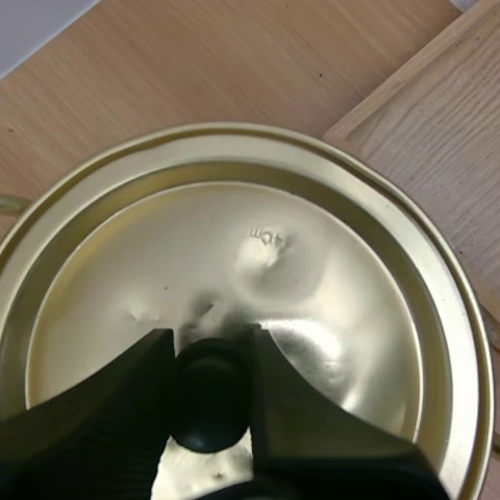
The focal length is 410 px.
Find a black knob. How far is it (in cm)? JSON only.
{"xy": [211, 394], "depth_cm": 11.5}
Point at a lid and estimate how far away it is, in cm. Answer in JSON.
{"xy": [331, 302], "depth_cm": 14.0}
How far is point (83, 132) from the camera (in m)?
0.22
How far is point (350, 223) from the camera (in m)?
0.14
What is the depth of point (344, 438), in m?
0.06
